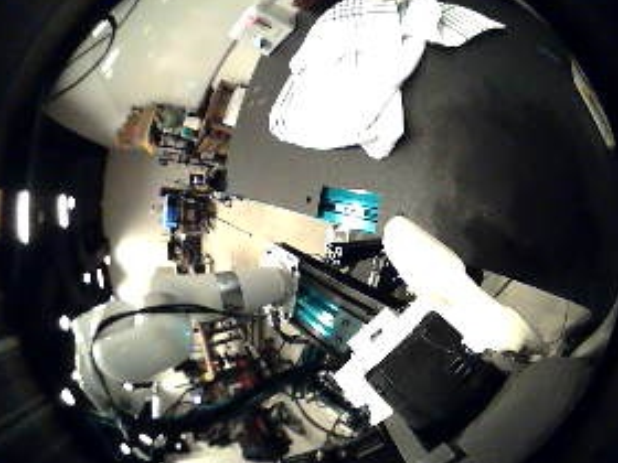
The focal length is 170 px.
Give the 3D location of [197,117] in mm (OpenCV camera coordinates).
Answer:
(-963, -954, 1084)

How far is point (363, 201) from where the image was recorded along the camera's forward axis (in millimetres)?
198

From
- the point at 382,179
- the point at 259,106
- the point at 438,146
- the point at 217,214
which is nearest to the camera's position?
the point at 438,146

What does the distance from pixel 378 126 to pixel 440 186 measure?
0.285ft

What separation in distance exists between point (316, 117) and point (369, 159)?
0.396 ft

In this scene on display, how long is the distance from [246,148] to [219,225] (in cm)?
338.3

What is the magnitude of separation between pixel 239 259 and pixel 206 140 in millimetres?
1798

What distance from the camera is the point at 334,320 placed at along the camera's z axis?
0.956 ft

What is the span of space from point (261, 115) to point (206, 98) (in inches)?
48.89

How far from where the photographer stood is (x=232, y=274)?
324 mm

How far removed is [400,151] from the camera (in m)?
0.149

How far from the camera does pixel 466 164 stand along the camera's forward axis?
10.2 centimetres

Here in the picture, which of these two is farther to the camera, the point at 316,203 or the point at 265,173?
the point at 265,173

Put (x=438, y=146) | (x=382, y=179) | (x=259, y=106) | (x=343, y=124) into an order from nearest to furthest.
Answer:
(x=438, y=146) → (x=382, y=179) → (x=343, y=124) → (x=259, y=106)

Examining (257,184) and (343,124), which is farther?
(257,184)

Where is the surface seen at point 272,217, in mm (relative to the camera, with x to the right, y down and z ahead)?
(-395, -154, 1790)

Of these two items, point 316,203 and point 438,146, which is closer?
point 438,146

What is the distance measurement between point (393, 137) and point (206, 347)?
1.832 metres

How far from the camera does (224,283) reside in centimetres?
29.8

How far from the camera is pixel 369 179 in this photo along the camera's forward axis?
0.580 feet

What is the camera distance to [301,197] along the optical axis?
26.2cm

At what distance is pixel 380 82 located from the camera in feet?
0.464

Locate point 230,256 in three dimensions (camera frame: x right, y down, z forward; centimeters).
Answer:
(-138.4, 44.5, 280.0)
